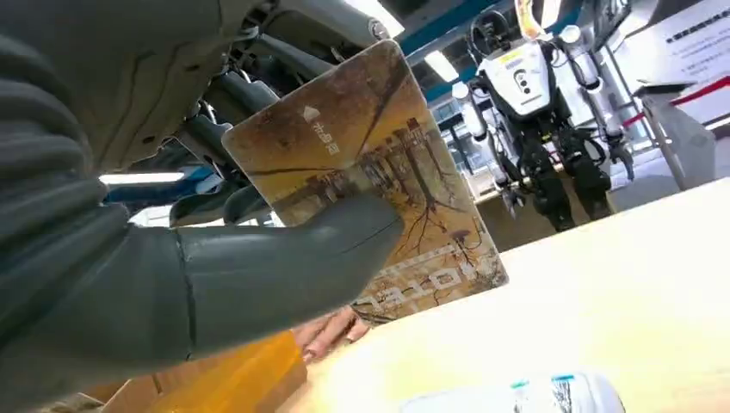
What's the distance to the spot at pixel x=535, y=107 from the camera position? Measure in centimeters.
115.2

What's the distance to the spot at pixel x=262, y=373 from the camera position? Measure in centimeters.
30.4

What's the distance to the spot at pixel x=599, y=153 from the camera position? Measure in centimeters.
113.2

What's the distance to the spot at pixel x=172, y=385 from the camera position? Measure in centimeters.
24.8

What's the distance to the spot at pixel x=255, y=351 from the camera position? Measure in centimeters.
30.5

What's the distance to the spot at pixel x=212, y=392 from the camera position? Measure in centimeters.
26.7

